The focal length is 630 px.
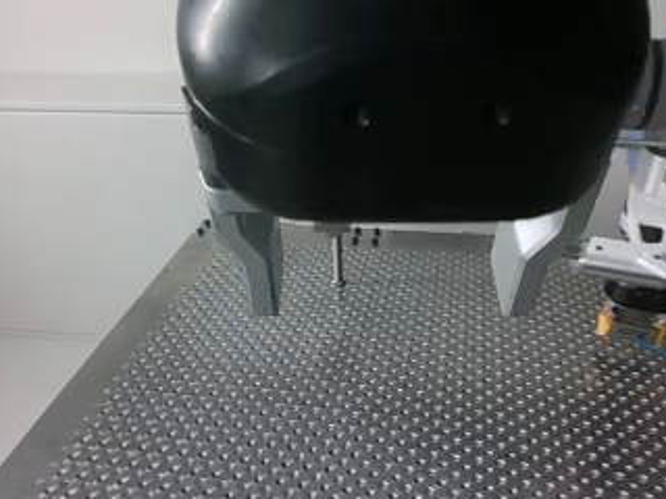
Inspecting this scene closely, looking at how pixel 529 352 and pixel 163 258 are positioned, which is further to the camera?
pixel 163 258

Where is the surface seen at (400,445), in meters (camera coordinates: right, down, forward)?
(0.063, 0.183, 0.583)

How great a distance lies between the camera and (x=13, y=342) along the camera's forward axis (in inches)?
75.31

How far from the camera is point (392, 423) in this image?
60.9 cm

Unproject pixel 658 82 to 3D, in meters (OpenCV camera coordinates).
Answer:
(0.261, -0.134, 0.510)

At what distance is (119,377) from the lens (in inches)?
27.02

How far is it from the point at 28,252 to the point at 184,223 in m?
0.492

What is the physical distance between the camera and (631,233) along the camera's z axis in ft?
1.817

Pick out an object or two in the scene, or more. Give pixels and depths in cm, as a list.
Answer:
- thin metal post (338, 258): 81.1 cm

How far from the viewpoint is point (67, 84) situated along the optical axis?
161.4 centimetres

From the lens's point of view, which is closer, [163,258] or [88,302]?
[163,258]

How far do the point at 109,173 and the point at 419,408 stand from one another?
3.810 feet

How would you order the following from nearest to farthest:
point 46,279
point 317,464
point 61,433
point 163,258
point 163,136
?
point 317,464 → point 61,433 → point 163,136 → point 163,258 → point 46,279

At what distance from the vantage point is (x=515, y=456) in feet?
1.859

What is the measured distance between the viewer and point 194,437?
604 mm

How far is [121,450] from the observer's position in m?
0.596

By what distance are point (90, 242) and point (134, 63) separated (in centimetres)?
47.4

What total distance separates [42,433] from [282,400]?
0.765ft
